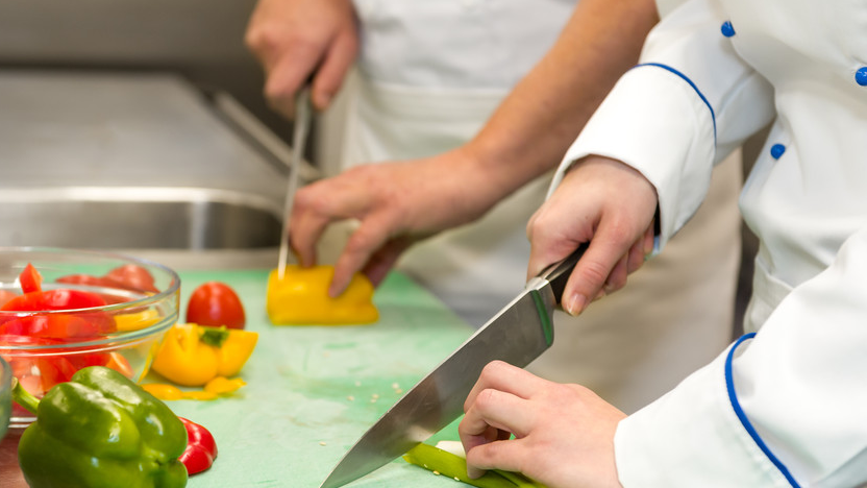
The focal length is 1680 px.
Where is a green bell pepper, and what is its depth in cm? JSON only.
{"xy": [103, 444], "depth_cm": 92.9}
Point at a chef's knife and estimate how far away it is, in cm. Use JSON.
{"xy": [459, 377], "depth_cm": 106.1}
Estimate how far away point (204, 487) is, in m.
1.00
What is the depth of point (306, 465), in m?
1.04
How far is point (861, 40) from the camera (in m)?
0.99
